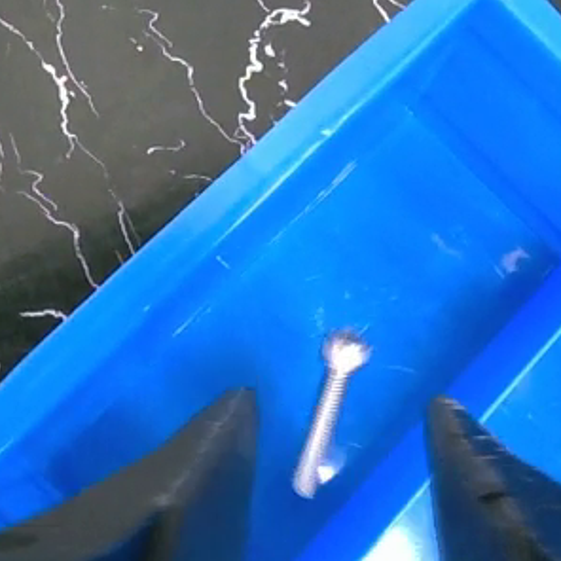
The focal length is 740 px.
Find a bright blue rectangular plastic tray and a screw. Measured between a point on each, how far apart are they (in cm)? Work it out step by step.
Bright blue rectangular plastic tray: pixel (474, 199), depth ≈ 26.8 cm
Screw: pixel (343, 351), depth ≈ 23.1 cm
Difference across the image ≈ 7.1 cm
Depth difference = 26.8 − 23.1 = 3.7 cm
Straight-line distance = √(difference across the image² + depth difference²) = √(7.1² + 3.7²) = 8.0 cm
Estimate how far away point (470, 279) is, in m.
0.266
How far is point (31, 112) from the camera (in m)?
0.250
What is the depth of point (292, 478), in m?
0.248
